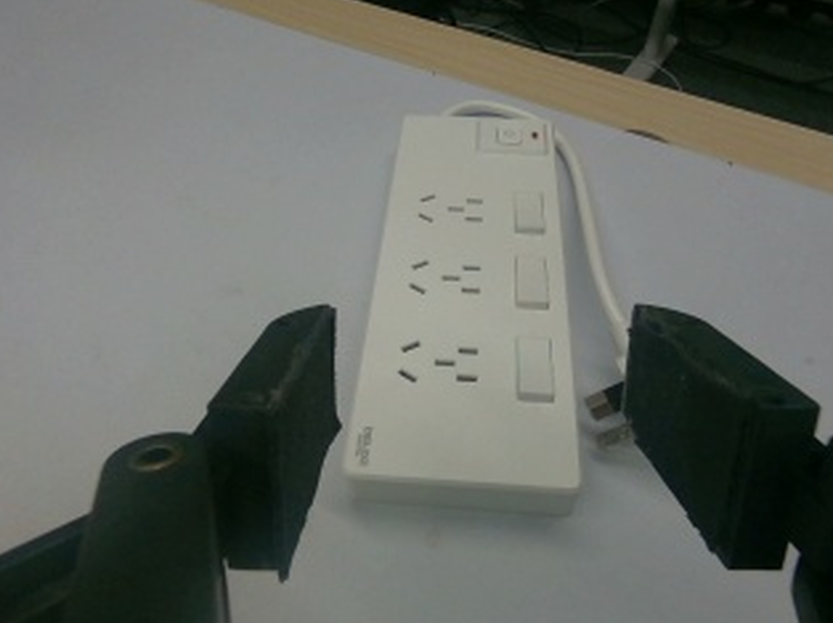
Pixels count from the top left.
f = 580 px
Question: Let me know whether the white power strip exceeds 10 cm in width.
Answer: no

Question: Can you tell how far the white power strip is from the camera, in centimeters?
Answer: 21.1 cm

